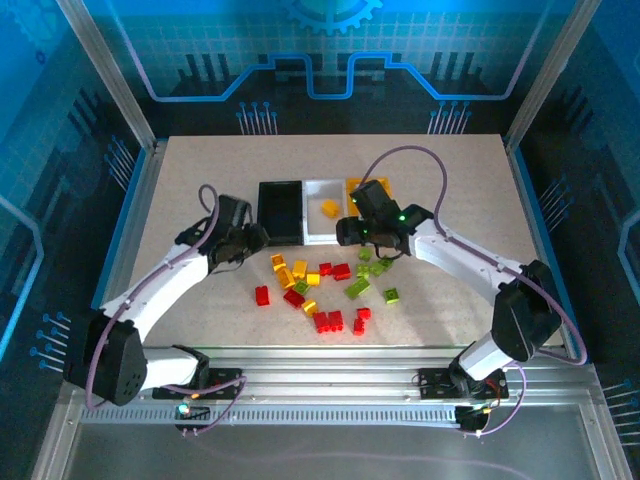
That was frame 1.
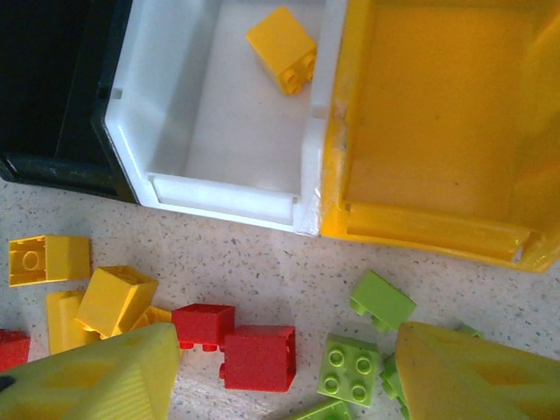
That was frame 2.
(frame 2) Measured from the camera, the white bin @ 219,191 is two hundred six millimetres away.
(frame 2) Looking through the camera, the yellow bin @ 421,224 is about one hundred eighty-one millimetres away.
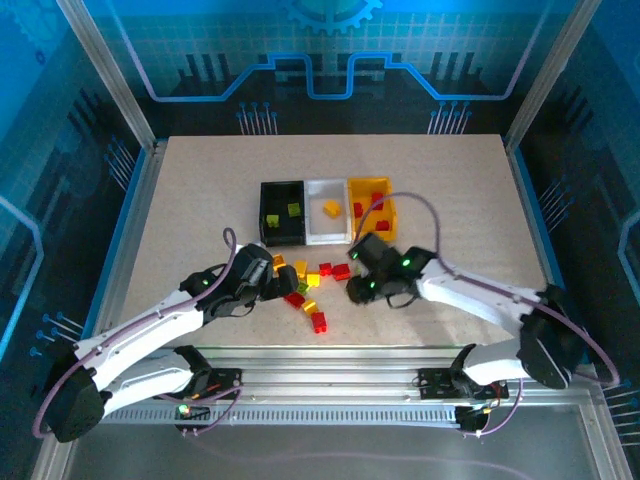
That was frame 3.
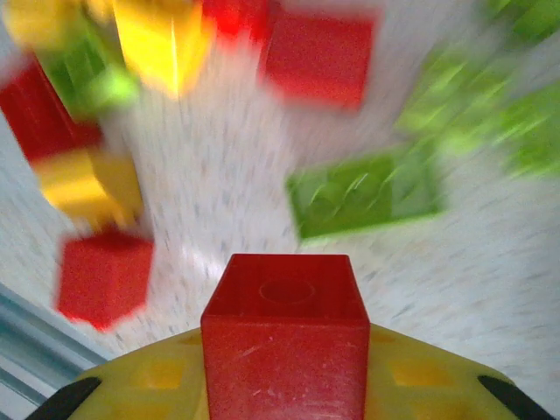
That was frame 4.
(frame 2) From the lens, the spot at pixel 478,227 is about one hundred seventy-three millimetres away.
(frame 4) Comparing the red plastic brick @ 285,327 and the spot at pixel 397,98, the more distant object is the spot at pixel 397,98.
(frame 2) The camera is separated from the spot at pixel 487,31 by two hundred twenty-one millimetres.
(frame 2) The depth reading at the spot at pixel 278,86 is two hundred thirty-eight millimetres.
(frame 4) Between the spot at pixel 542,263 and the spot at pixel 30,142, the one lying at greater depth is the spot at pixel 30,142.
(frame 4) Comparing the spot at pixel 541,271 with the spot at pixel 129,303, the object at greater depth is the spot at pixel 129,303.
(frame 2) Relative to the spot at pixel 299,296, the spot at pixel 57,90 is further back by forty-two millimetres.
